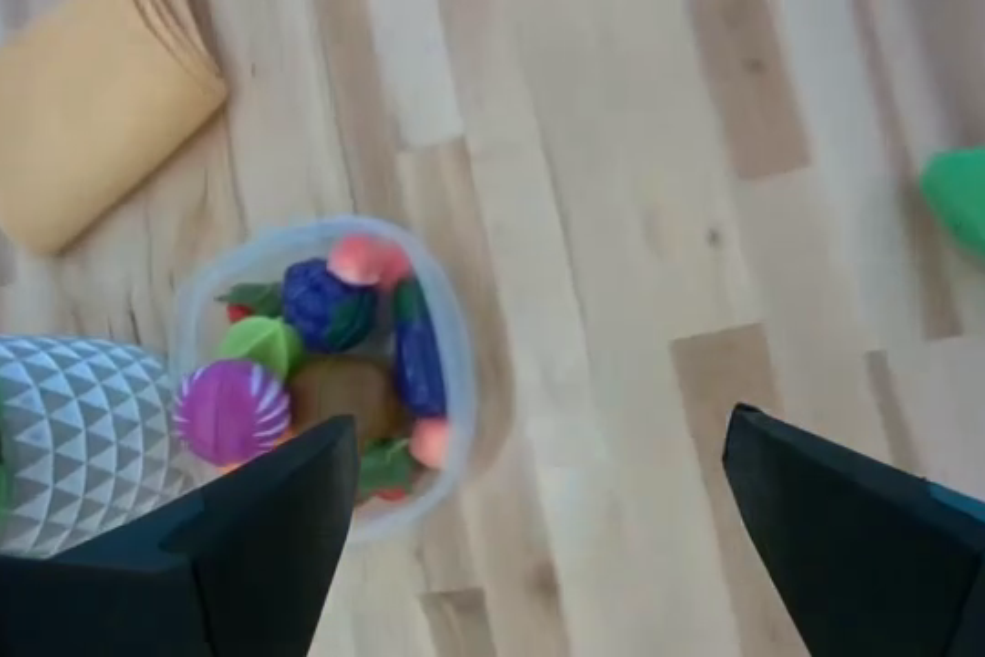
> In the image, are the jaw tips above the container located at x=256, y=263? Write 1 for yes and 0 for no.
0.
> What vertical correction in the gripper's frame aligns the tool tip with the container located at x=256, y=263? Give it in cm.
Move 3.1 cm down.
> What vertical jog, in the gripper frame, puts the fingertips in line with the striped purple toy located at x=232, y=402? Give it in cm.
The gripper should go 7.2 cm down.
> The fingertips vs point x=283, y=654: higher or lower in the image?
The fingertips are higher in the image.
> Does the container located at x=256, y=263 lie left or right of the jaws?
I'm going with left.
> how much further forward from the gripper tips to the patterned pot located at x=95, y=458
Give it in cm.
The patterned pot located at x=95, y=458 is 16.8 cm ahead.
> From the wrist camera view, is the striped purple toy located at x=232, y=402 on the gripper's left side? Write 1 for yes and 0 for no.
1
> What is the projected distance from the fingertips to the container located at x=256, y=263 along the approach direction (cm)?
27.3 cm from the fingertips.
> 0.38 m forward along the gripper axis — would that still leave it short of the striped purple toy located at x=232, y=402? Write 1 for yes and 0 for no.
0
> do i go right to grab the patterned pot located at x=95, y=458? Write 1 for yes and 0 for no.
0
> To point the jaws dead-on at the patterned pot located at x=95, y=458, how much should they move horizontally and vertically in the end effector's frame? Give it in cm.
It's 21.3 cm left and 11.0 cm down.
